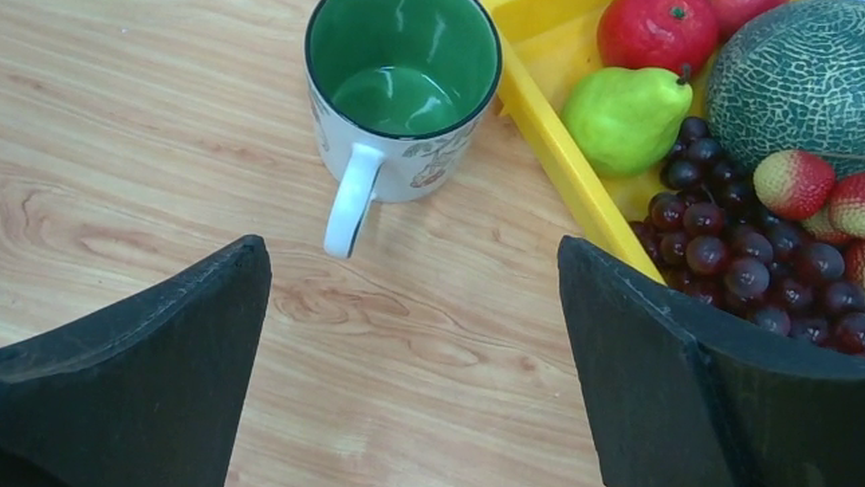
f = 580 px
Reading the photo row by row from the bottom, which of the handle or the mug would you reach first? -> The handle.
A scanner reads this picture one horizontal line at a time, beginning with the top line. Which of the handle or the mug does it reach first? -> The mug.
